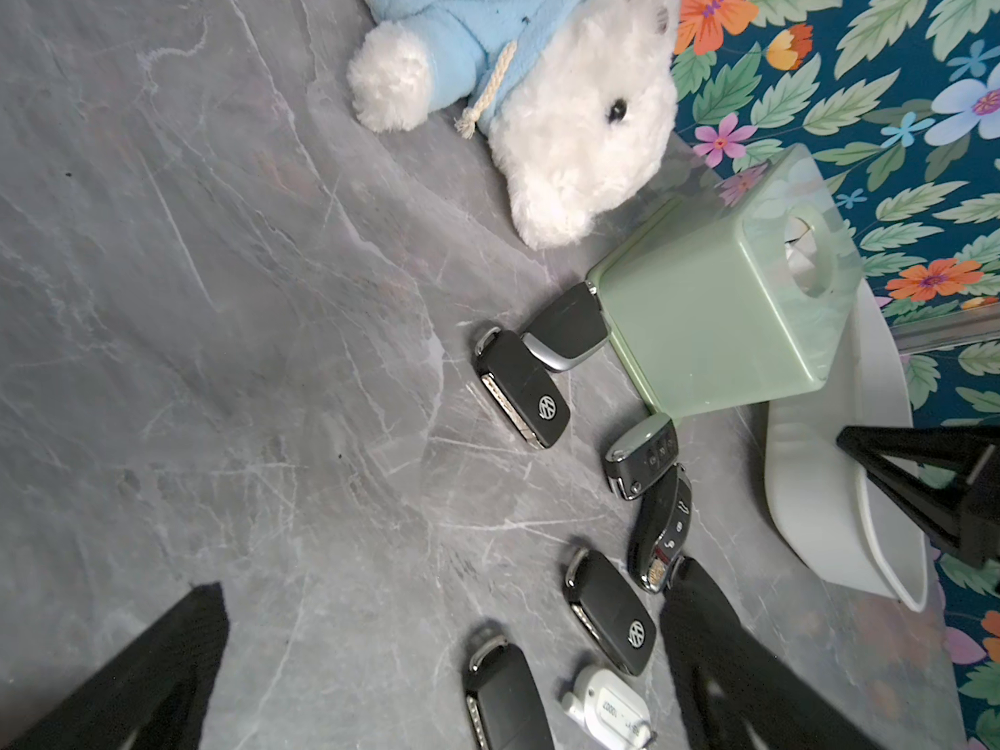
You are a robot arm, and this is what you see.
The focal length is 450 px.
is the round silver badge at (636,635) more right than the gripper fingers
Yes
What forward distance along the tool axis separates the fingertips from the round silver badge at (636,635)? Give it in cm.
9.4 cm
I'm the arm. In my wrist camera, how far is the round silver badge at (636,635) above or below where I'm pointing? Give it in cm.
15.5 cm down
